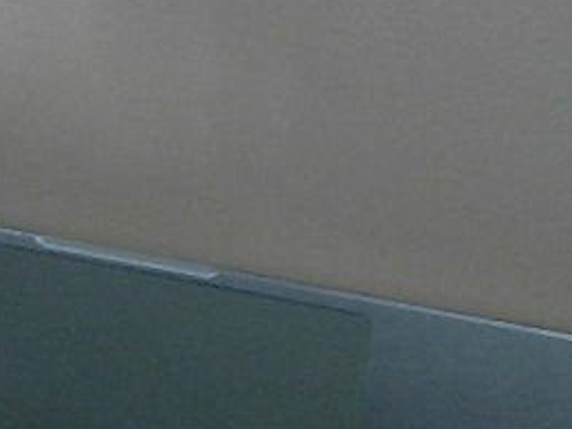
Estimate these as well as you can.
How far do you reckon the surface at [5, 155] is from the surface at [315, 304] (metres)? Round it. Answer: 0.10
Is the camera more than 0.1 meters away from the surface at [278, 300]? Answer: Yep.
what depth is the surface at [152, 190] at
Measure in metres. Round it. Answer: 0.27
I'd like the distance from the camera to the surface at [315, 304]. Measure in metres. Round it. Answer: 0.25
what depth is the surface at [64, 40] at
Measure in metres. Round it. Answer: 0.28
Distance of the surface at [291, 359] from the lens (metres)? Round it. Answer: 0.26
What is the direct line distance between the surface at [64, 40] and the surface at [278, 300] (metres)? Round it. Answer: 0.09
